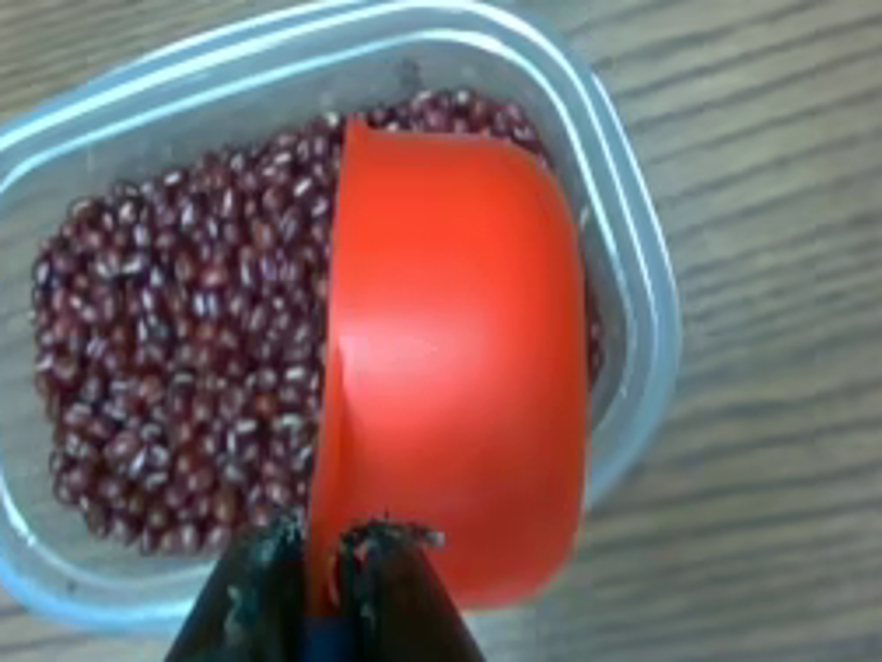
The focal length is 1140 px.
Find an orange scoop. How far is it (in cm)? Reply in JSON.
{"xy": [456, 274], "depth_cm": 12.7}
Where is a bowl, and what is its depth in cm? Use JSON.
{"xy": [334, 57], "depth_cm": 25.6}
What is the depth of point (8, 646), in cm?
31.0
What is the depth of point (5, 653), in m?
0.310
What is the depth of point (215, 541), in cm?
25.5
